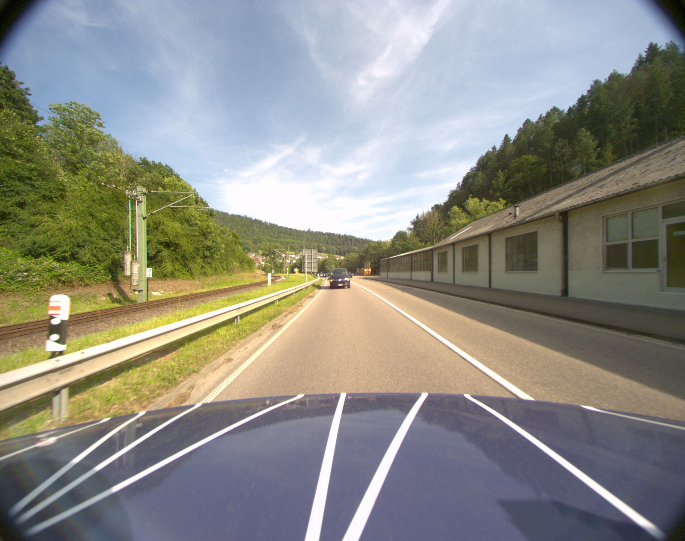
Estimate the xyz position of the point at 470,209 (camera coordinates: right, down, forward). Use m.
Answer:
(29.28, -14.84, 55.83)

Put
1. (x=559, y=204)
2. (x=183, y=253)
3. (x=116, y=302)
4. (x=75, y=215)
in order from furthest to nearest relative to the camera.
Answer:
(x=183, y=253), (x=75, y=215), (x=116, y=302), (x=559, y=204)

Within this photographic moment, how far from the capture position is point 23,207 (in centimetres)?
2060

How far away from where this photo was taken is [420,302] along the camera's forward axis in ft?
40.1

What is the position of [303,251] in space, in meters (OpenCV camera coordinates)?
(-5.90, -3.10, 35.16)

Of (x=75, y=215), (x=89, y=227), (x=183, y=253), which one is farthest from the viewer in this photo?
(x=183, y=253)

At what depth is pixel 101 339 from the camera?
6.32 m

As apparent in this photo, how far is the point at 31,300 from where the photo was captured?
44.5 feet

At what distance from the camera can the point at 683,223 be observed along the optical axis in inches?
263

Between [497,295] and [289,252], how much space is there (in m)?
51.1

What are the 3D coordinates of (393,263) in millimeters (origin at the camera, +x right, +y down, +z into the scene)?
(8611, -1698, 42061)

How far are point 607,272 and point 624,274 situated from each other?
0.52 metres

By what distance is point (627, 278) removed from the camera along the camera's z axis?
7.98 metres

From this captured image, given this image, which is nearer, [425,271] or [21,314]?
[21,314]

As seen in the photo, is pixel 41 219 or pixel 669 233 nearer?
pixel 669 233

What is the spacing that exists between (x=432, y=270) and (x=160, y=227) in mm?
29062

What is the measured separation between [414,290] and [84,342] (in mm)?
17496

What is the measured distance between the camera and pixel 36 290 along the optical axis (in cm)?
1445

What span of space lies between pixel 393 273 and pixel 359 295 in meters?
26.5

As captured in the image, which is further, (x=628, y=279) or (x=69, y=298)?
(x=69, y=298)

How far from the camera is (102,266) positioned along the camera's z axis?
63.8 feet

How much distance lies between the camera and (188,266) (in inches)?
1309

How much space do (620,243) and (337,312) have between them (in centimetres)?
1030
